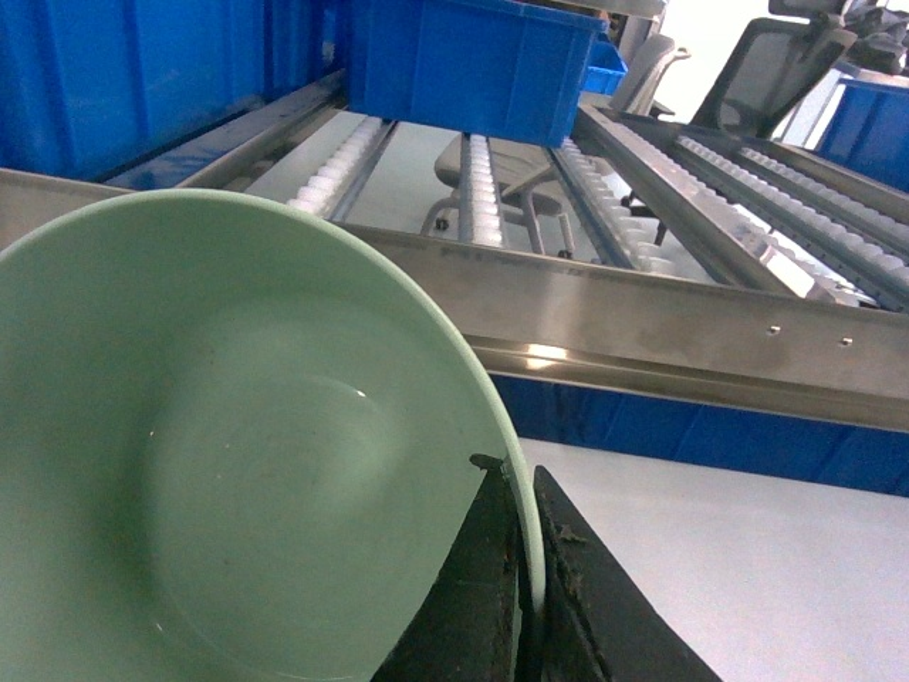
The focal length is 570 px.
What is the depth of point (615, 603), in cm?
6.8
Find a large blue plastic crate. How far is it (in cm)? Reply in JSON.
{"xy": [503, 57], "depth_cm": 77.8}
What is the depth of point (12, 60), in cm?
32.8
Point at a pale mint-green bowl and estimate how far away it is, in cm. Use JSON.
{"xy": [245, 412], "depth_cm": 13.1}
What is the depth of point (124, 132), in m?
0.448
